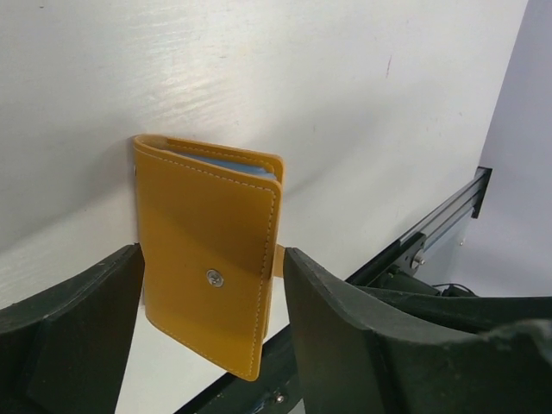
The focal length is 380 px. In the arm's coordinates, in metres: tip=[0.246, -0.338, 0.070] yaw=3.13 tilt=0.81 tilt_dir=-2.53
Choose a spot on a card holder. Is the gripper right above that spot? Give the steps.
Card holder: at (209, 185)
Spot straight below the gripper: (161, 217)
Gap right in the image ≈ 0.011 m
Gap up in the image ≈ 0.021 m
Image right, in the arm's axes = (cos(yaw), sin(yaw)) = (cos(3.13), sin(3.13)) = (-1.000, 0.012)
Image up, in the arm's axes = (-sin(yaw), cos(yaw)) = (-0.012, -1.000)
Move = gap right × image right + gap up × image up = 0.011 × (-1.000, 0.012) + 0.021 × (-0.012, -1.000) = (-0.011, -0.021) m
New position = tip + move = (0.246, -0.338) + (-0.011, -0.021) = (0.235, -0.359) m
Distance to move = √((-0.011)² + (-0.021)²) = 0.024 m
Lined up (within 0.02 m)? 0.024 ≥ 0.02, so no
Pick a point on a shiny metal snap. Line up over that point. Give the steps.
Shiny metal snap: at (214, 276)
Spot straight below the gripper: (161, 217)
Gap right in the image ≈ 0.010 m
Gap up in the image ≈ -0.023 m
Image right, in the arm's axes = (cos(yaw), sin(yaw)) = (cos(3.13), sin(3.13)) = (-1.000, 0.012)
Image up, in the arm's axes = (-sin(yaw), cos(yaw)) = (-0.012, -1.000)
Move = gap right × image right + gap up × image up = 0.010 × (-1.000, 0.012) + (-0.023) × (-0.012, -1.000) = (-0.010, 0.023) m
New position = tip + move = (0.246, -0.338) + (-0.010, 0.023) = (0.236, -0.315) m
Distance to move = √((-0.010)² + 0.023²) = 0.025 m
Lined up to begin with (within 0.02 m)? 0.025 ≥ 0.02, so no
